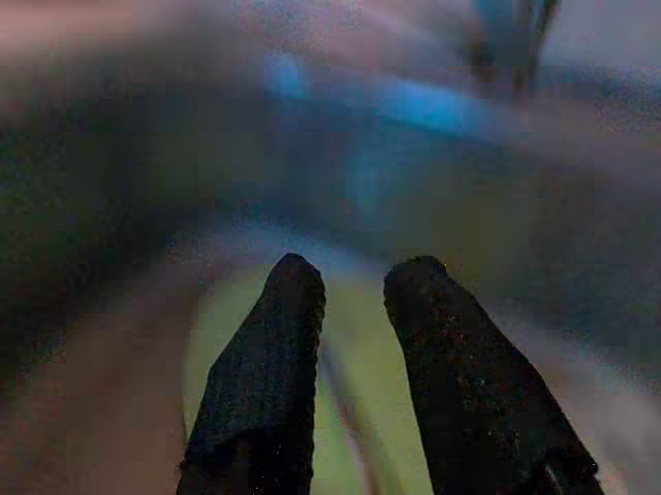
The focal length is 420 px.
Input: What's the camera depth reading for the point at column 536, row 324 in inches? Tell me briefly.
Output: The camera sees the point at column 536, row 324 at a depth of 13.1 inches.
Input: What's the camera depth reading for the point at column 533, row 383 in inches? Tell me briefly.
Output: The camera sees the point at column 533, row 383 at a depth of 2.5 inches.
Input: What's the camera depth reading for the point at column 340, row 249 in inches? Tell me briefly.
Output: The camera sees the point at column 340, row 249 at a depth of 14.4 inches.
Input: What's the camera depth reading for the point at column 475, row 86 in inches? Tell me briefly.
Output: The camera sees the point at column 475, row 86 at a depth of 12.0 inches.
